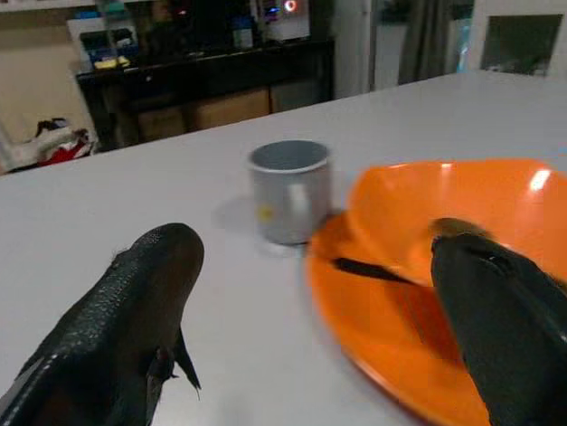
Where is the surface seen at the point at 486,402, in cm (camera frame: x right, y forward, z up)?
(4.3, 7.7, -4.0)

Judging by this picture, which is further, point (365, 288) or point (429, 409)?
point (365, 288)

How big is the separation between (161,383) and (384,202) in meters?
0.262

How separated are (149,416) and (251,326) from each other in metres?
0.196

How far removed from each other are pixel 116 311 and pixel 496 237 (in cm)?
30.7

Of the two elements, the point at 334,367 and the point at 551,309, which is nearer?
the point at 551,309

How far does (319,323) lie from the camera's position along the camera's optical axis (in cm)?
25.8

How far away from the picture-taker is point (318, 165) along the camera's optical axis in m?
0.306

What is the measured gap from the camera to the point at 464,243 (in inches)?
3.50

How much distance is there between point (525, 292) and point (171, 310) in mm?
71

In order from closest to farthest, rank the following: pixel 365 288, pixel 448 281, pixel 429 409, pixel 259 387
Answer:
pixel 448 281
pixel 429 409
pixel 259 387
pixel 365 288

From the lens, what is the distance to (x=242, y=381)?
0.743 feet

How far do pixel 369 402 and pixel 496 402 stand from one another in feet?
0.492

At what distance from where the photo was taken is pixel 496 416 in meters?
0.074

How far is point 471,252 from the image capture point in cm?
8.4

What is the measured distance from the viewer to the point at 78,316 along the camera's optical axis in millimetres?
61

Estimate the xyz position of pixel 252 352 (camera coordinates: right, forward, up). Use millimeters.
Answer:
(-20, 244, -93)

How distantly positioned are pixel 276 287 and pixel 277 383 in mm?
85

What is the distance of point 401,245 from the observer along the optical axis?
29.4cm

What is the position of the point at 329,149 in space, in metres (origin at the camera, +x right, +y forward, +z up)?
(0.041, 0.326, 0.056)

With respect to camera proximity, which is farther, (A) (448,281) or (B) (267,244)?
(B) (267,244)

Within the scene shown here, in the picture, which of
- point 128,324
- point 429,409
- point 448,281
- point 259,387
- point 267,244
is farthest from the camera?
point 267,244

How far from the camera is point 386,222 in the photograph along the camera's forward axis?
0.976 feet
